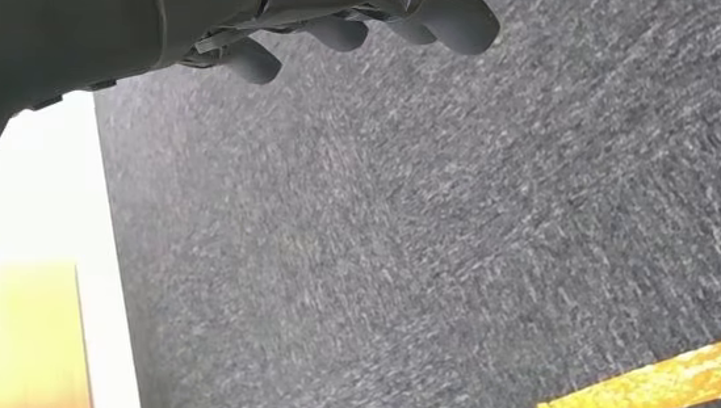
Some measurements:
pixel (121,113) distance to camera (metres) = 1.740
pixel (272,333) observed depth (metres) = 1.106
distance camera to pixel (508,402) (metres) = 0.755
